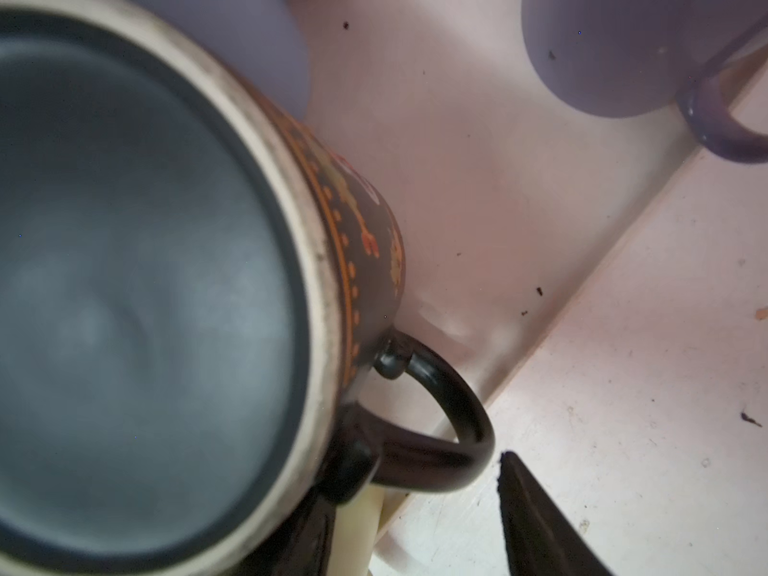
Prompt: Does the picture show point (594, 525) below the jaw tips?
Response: yes

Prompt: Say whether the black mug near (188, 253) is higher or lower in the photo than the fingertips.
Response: higher

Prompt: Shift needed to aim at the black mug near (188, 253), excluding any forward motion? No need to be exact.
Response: left: 4 cm, up: 7 cm

